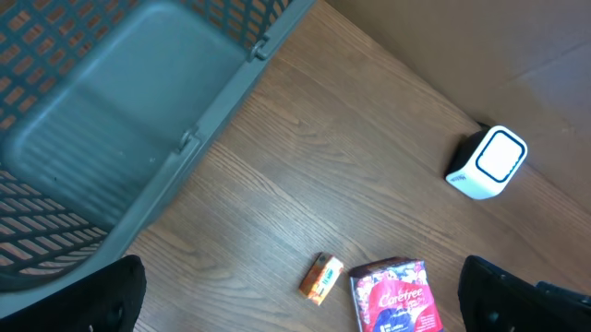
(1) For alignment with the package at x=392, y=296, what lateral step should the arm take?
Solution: Right: 154 millimeters.
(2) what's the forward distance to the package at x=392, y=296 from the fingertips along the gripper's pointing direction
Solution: 268 millimeters.
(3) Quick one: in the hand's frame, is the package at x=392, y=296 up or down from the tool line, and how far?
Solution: Down: 325 millimeters.
